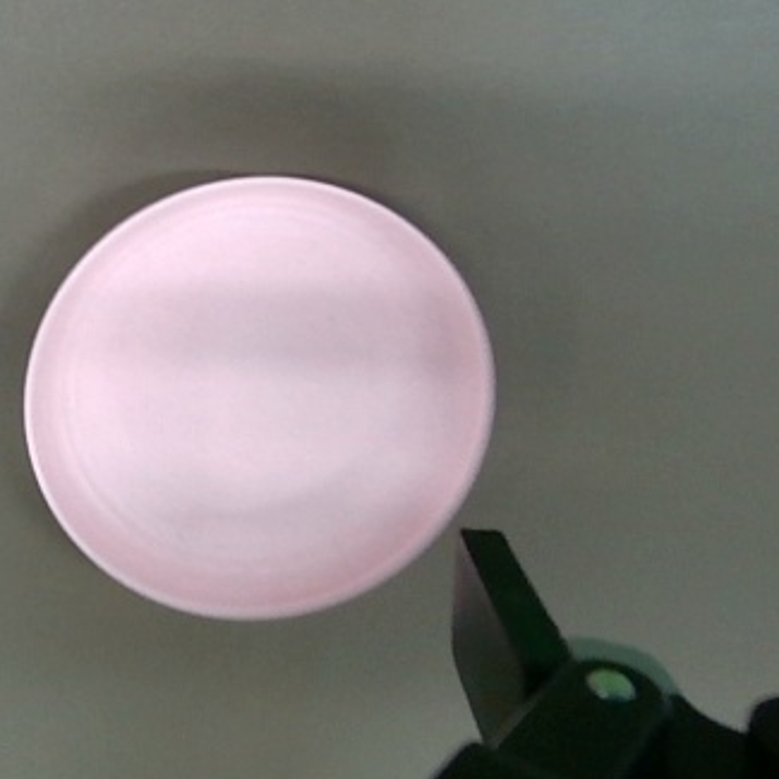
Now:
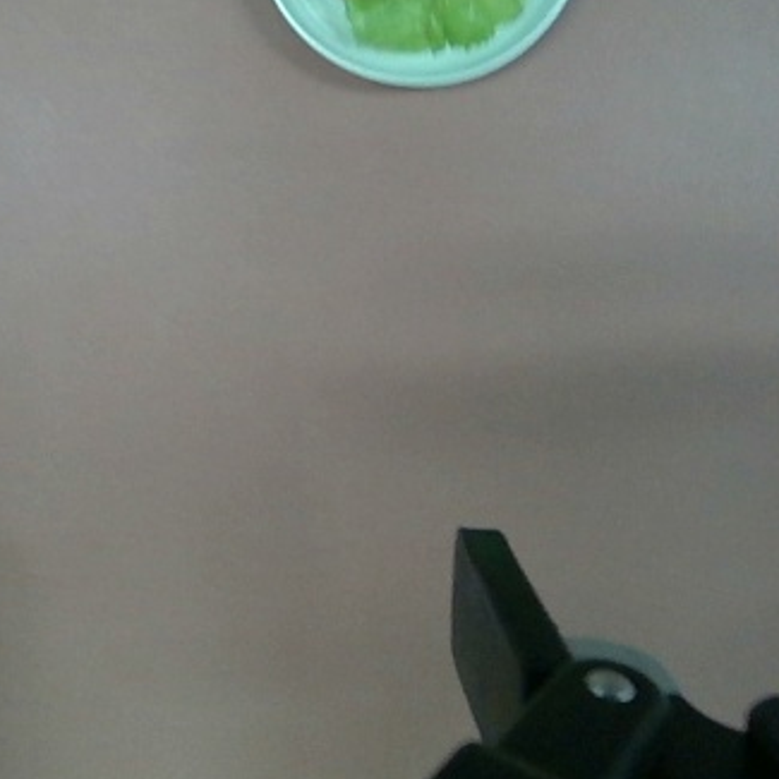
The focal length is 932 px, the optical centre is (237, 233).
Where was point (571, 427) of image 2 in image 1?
[589, 380]
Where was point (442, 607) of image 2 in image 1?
[387, 589]
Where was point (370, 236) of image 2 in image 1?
[381, 91]
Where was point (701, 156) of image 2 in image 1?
out of view
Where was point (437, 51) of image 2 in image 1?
out of view
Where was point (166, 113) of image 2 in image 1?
out of view
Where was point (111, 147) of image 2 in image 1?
out of view
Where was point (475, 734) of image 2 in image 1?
on the gripper
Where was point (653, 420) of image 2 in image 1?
[686, 379]
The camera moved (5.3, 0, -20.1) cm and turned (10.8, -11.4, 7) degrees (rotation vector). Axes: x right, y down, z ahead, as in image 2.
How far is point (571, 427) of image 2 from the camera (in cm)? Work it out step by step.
Match in image 1: (589, 380)
Lens distortion: small
Corrected for the turn = (589, 380) rotated by (-10.8, 11.4, -7) degrees = (876, 530)
Parallax in x = 876 − 571 = 305 px
Pixels from centre = 876 − 237 = 639 px
Depth = (focal length × move right − pixels from centre × move ahead) / parallax = (932 × 5.3 − 639 × (-20.1)) / 305 = (4939.6 − (-12843.9)) / 305 = 17783.5 / 305 = 58.3 cm
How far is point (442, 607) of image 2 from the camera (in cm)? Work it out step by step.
Match in image 1: (387, 589)
Lens distortion: small
Corrected for the turn = (387, 589) rotated by (-10.8, 11.4, -7) degrees = (675, 802)
Parallax in x = 675 − 442 = 233 px
Pixels from centre = 675 − 237 = 438 px
Depth = (focal length × move right − pixels from centre × move ahead) / parallax = (932 × 5.3 − 438 × (-20.1)) / 233 = (4939.6 − (-8803.8)) / 233 = 13743.4 / 233 = 59.0 cm
